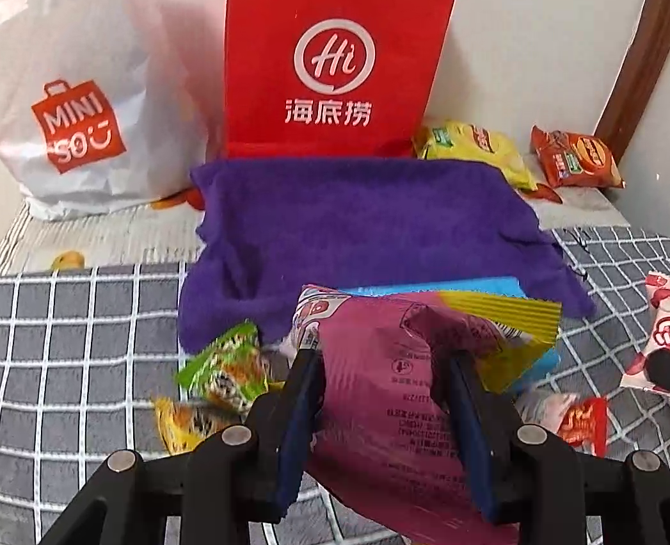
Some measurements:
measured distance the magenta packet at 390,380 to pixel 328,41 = 36.3 cm.
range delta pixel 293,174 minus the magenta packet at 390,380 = 33.5 cm.
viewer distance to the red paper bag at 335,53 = 36.0 cm.
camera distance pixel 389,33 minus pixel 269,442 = 27.1 cm.
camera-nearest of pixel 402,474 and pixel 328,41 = Pixel 402,474.
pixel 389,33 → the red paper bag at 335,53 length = 5.9 cm.
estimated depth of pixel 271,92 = 38.2 cm.
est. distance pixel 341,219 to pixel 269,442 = 35.0 cm.
